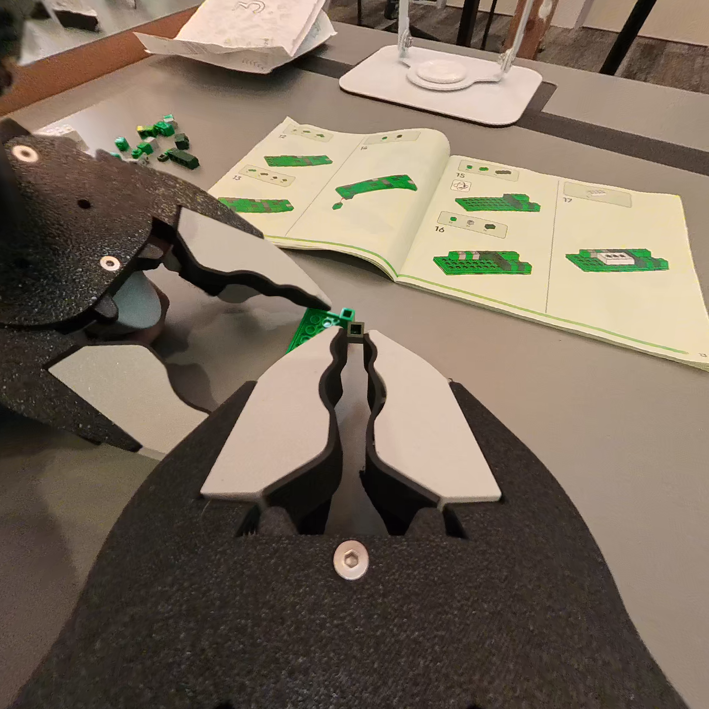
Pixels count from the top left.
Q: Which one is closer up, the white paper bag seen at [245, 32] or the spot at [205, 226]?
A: The spot at [205, 226].
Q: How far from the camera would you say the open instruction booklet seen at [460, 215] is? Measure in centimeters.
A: 25.0 centimeters.
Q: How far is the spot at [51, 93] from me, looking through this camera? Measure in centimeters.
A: 36.8 centimeters.
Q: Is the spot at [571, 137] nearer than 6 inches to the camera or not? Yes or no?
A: No.
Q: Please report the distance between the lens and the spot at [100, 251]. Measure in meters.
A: 0.113 meters.
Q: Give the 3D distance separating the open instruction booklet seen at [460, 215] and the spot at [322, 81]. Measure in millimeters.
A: 304 millimeters.
